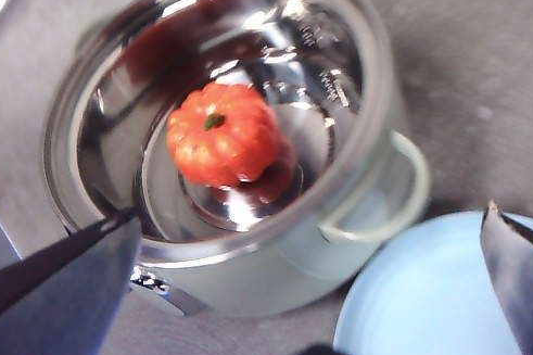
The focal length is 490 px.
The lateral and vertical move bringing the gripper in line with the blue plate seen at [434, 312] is 8.4 centimeters to the right and 17.0 centimeters down.
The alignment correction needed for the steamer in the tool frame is 1.7 centimeters to the left and 11.2 centimeters down.
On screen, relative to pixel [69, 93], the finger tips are lower.
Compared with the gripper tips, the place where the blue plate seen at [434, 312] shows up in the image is lower.
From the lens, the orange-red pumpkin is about 32.9 centimeters away.
